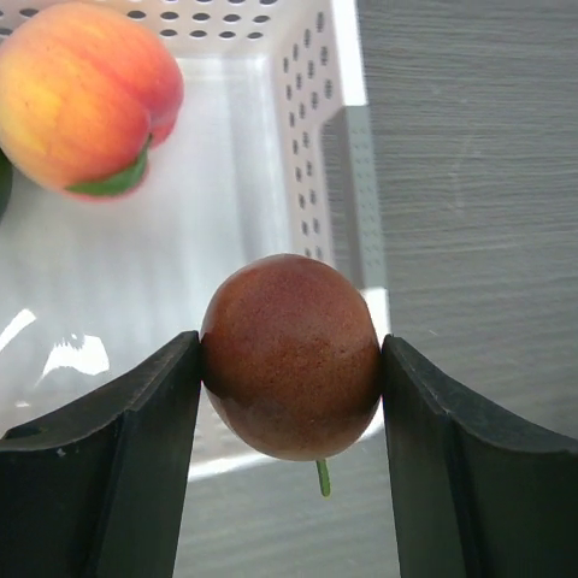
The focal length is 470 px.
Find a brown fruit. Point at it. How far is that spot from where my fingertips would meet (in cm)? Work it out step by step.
Where the fingertips would meet: pixel (287, 345), depth ≈ 14.9 cm
Brown fruit: pixel (289, 337), depth ≈ 12.0 cm
Ahead = object depth - fingertip depth = 12.0 - 14.9 = -2.9 cm
Right of the fingertips ≈ 0.1 cm
Down from the fingertips ≈ -0.5 cm
Total distance = √(ahead² + right² + down²) = √((-2.9)² + 0.1² + (-0.5)²) = 2.9 cm
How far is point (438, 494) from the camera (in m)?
0.083
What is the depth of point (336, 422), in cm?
12.3
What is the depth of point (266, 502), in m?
0.286
